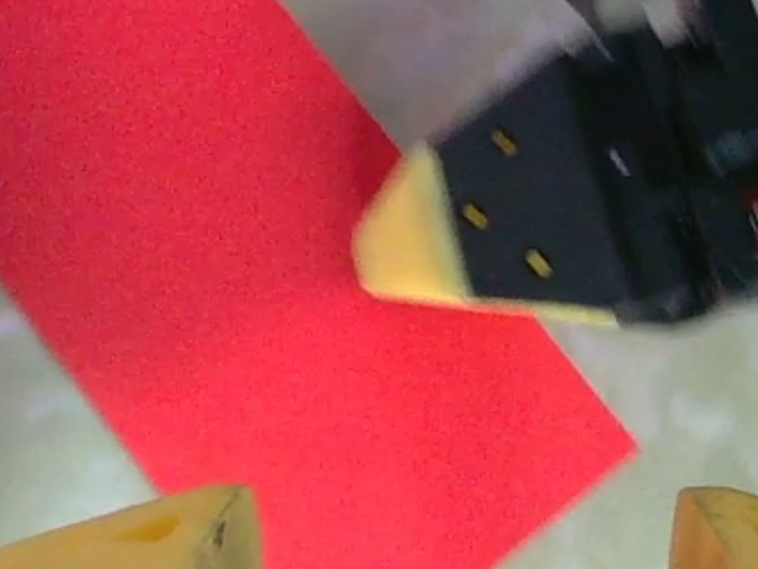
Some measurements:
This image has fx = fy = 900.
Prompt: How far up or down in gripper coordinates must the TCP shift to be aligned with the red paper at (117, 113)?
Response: Down: 1.1 in

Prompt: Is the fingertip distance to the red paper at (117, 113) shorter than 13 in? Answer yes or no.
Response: Yes

